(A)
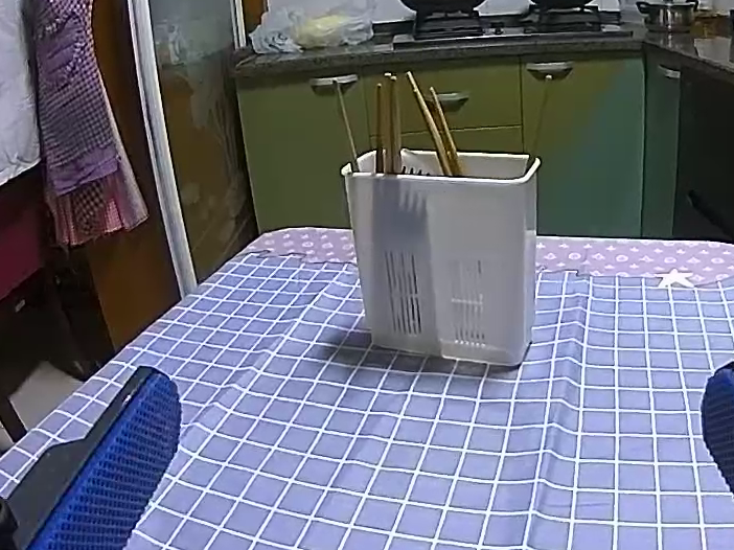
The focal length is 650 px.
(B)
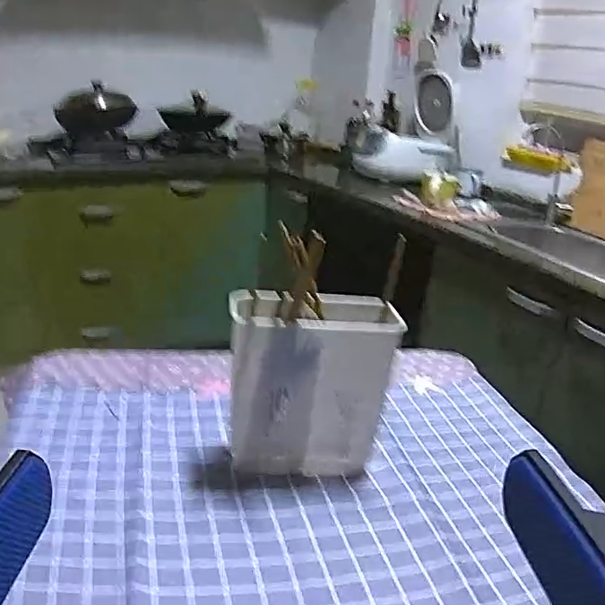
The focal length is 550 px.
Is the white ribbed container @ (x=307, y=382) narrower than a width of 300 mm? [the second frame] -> Yes.
